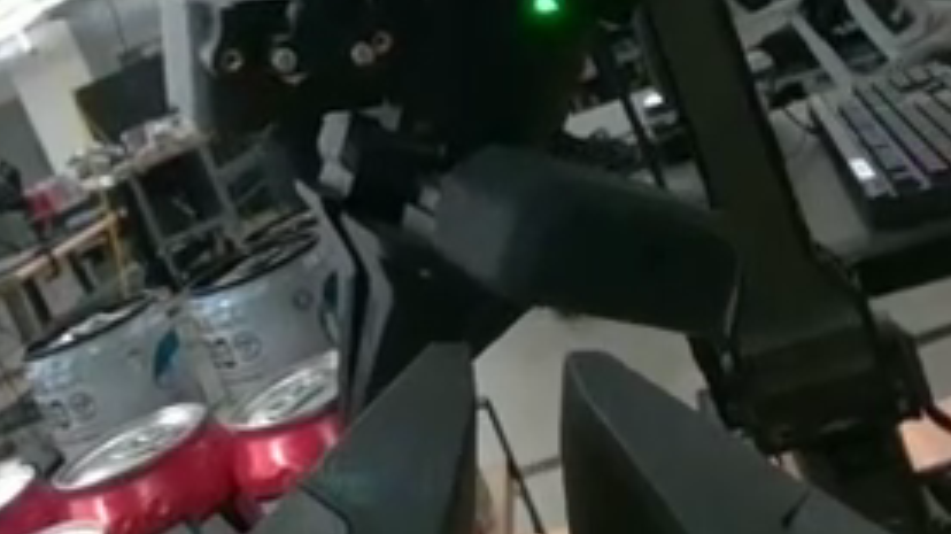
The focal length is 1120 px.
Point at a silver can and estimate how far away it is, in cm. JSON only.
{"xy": [105, 373], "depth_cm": 40.1}
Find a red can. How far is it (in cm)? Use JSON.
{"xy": [5, 504], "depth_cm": 36.4}
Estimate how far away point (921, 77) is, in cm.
116.7
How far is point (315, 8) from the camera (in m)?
0.26
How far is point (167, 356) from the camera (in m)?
0.41
